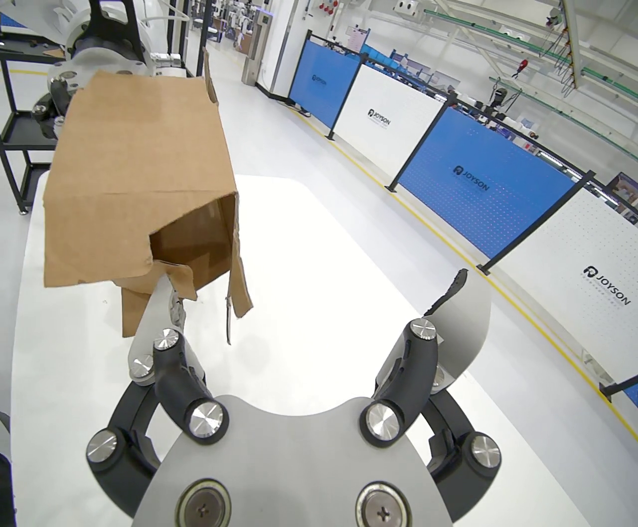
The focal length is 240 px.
**Question:** is the carton at (140, 165) closer than 0.08 m to the camera
Yes or no?
**Answer:** No

**Question:** is the surface at (131, 240) closer than 0.2 m to the camera
Yes or no?
**Answer:** Yes

**Question:** is the surface at (56, 300) closer than 0.2 m to the camera
Yes or no?
**Answer:** No

**Question:** is the surface at (211, 93) closer than 0.062 m to the camera
Yes or no?
**Answer:** No

